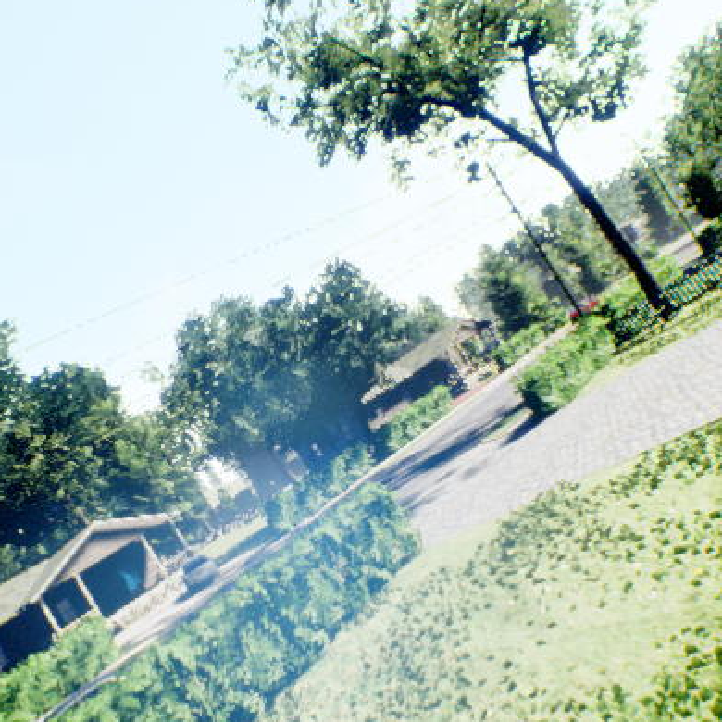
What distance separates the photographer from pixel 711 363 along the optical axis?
14122 mm

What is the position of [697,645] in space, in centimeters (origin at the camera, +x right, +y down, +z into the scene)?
(292, 253, 533)

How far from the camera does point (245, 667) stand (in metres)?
9.71

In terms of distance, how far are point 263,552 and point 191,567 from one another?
179 inches

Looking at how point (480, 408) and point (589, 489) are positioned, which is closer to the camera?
point (589, 489)

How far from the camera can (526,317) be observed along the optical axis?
68323mm

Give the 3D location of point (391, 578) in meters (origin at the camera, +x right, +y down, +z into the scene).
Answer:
(0.66, 4.87, 12.79)

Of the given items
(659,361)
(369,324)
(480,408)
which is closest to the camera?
(659,361)

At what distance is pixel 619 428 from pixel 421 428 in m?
32.0

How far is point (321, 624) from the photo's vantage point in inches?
452

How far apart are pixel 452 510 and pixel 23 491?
47.5m

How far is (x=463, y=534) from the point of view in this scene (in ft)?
43.0

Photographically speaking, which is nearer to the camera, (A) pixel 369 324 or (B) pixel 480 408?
(B) pixel 480 408

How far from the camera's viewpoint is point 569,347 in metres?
24.9

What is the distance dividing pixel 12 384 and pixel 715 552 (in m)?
68.0

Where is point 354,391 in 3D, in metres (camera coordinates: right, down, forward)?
(-0.65, 2.48, 43.47)

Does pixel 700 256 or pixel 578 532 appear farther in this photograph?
pixel 700 256

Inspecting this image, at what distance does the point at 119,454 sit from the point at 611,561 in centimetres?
6201

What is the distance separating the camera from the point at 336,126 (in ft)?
109

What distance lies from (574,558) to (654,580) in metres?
1.34

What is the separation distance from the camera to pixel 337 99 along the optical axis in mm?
30441

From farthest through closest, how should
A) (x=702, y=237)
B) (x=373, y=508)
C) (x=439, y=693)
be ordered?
(x=702, y=237)
(x=373, y=508)
(x=439, y=693)

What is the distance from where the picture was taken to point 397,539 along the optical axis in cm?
1382
